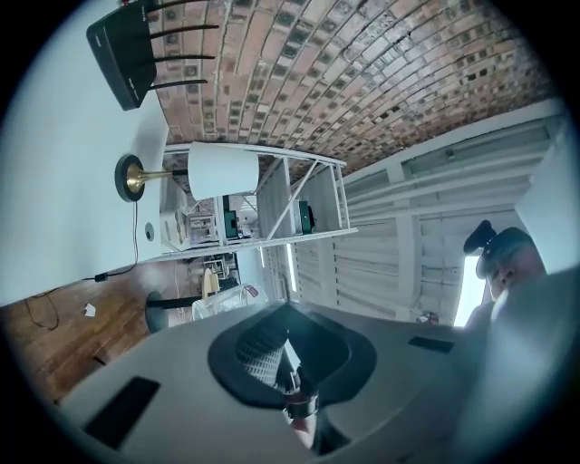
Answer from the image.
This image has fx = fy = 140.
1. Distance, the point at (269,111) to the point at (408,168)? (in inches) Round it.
80 inches
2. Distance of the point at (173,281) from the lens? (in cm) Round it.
216 centimeters
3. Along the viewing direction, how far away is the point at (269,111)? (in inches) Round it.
25 inches
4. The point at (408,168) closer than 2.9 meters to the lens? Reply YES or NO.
YES
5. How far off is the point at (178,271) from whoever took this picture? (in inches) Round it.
99 inches
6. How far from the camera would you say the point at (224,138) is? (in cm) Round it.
77 centimeters
